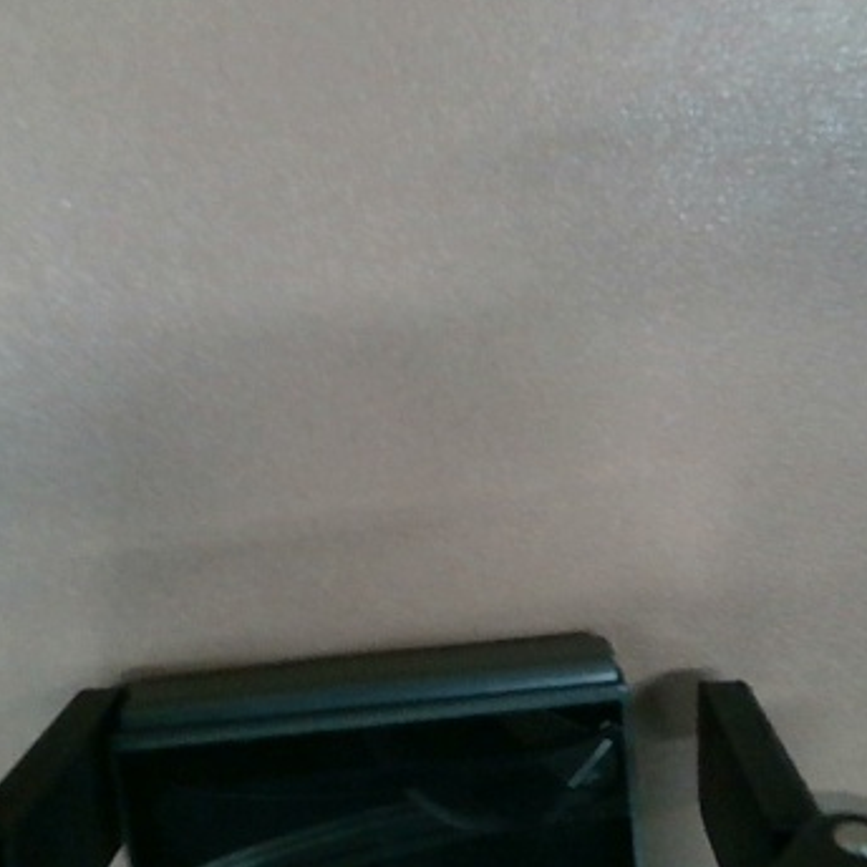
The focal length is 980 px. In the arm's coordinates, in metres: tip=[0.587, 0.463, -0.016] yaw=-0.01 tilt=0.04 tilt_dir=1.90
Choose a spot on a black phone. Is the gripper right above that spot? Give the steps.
Black phone: at (376, 800)
Going straight down, the gripper lands at: (415, 704)
Error right in the image: about -0.003 m
Error up in the image: about -0.002 m
Image right, in the arm's axes = (cos(yaw), sin(yaw)) = (cos(-0.01), sin(-0.01)) = (1.000, -0.010)
Image up, in the arm's axes = (-sin(yaw), cos(yaw)) = (0.010, 1.000)
Move = error right * image right + error up * image up = -0.003 * (1.000, -0.010) + (-0.002) * (0.010, 1.000) = (-0.003, -0.002) m
New position = tip + move = (0.587, 0.463) + (-0.003, -0.002) = (0.584, 0.461) m
Length of the move = sqrt((-0.003)^2 + (-0.002)^2) = 0.004 m
Lined up (within 0.02 m)? 0.004 < 0.02, so yes
